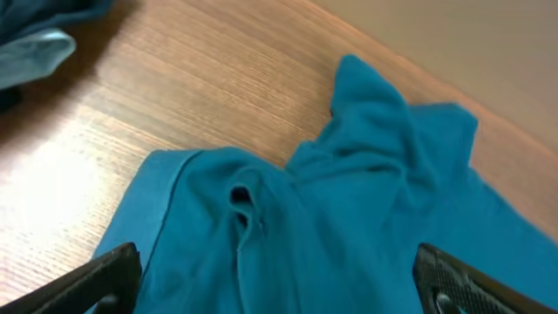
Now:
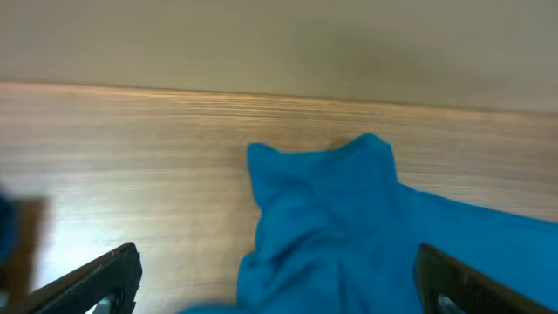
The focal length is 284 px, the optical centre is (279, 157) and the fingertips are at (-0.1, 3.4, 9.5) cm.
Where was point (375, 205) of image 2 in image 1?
[440, 169]
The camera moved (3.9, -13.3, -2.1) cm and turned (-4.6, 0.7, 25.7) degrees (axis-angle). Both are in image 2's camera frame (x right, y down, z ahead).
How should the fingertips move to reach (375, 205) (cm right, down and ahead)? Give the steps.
Match in image 1: (440, 169)
Lens distortion: small
Without the rotation = (440, 169) rotated by (4.6, -0.7, -25.7) degrees = (421, 76)
Disparity in y = 76 - 205 = -129 px
Pixels from centre = 76 - 157 = -81 px
Depth = (focal length * move down - pixels from centre * move ahead) / disparity = (284 * (-13.3) - (-81) * (-2.1)) / (-129) = (-3777.2 - 170.1) / (-129) = -3947.3 / (-129) = 30.6 cm
Right of the camera = (x - centre x) * depth / focal length = (375 - 279) * 30.6 / 284 = 10.3 cm
Down from the camera = (y - centre y) * depth / focal length = (205 - 157) * 30.6 / 284 = 5.2 cm
Offset = (right, down, depth) - fingertips = (10.3, 5.2, 30.6) - (-0.1, 3.4, 9.5) = (10.4, 1.8, 21.1) cm
Between the fingers? no
